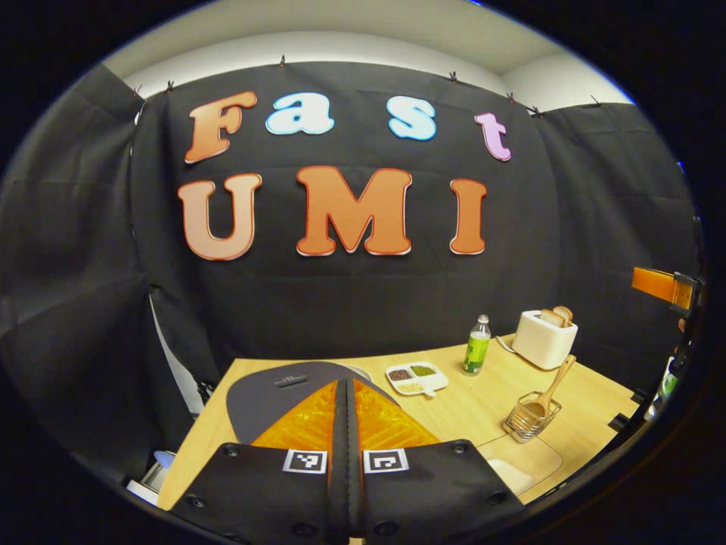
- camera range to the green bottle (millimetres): 590
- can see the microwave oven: no
